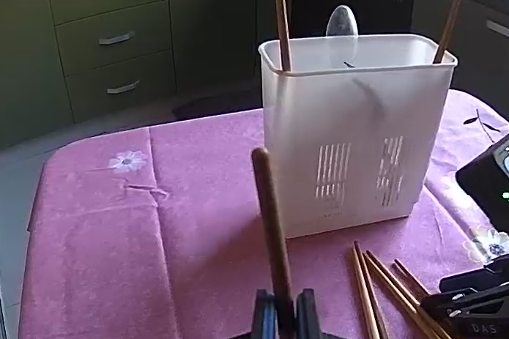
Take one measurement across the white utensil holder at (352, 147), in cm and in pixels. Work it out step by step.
Physical size ≈ 16.2 cm
Opposite edges: (356, 36), (367, 223)
Size in the image = √((367 − 356)² + (223 − 36)²) = 187 px
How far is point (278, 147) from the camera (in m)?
0.327
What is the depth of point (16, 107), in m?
1.554
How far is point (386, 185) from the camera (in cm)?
37.7
